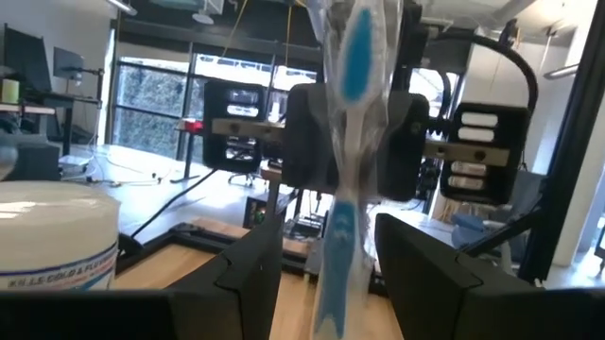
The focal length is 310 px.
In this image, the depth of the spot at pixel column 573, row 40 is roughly 3.566 m.
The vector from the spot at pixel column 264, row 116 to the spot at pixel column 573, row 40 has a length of 4.887 m.
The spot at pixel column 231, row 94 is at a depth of 0.192 m.
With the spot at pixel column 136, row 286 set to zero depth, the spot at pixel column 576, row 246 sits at 2.944 m.
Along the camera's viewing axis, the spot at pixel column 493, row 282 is 0.060 m out.
